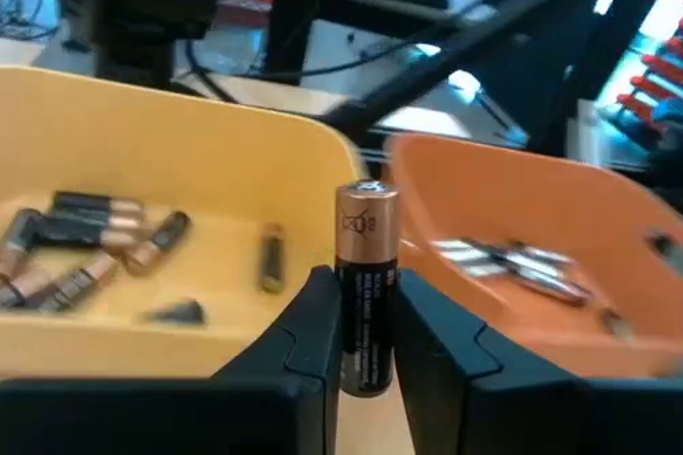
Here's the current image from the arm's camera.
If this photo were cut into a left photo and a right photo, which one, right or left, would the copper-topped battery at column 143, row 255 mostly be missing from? Right
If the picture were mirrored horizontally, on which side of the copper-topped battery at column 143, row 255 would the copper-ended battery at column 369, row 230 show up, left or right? Left
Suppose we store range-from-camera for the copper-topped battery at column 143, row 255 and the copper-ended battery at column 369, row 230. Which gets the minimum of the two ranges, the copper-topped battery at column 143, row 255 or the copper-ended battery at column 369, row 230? The copper-ended battery
